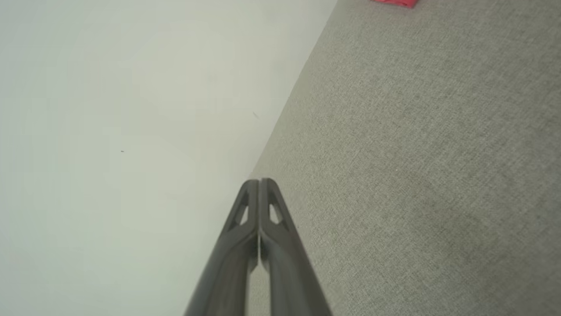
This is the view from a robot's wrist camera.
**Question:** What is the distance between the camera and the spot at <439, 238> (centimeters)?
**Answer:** 16.0 centimeters

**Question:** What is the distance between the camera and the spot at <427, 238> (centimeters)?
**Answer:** 16.6 centimeters

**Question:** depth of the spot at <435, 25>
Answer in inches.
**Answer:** 8.8 inches

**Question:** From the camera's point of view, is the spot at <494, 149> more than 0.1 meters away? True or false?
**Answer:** true

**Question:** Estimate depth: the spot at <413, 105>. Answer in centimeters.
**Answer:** 21.5 centimeters

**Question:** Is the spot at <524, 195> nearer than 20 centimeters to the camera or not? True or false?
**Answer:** true

